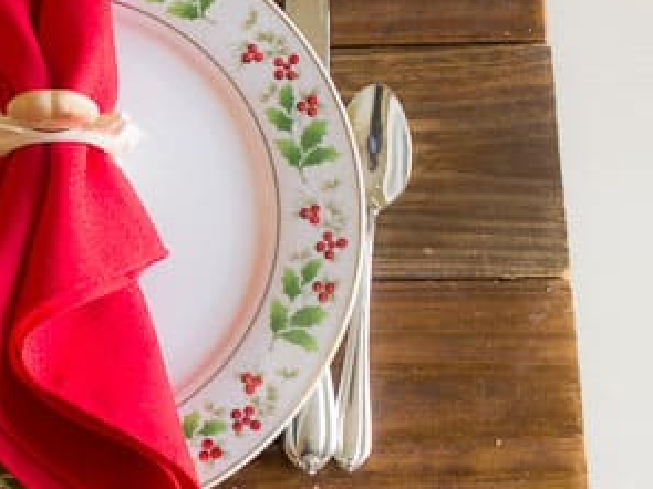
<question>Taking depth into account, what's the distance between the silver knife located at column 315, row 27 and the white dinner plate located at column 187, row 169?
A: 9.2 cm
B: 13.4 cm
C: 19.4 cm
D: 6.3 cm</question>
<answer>A</answer>
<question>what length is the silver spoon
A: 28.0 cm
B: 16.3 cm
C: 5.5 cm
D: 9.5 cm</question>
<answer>B</answer>
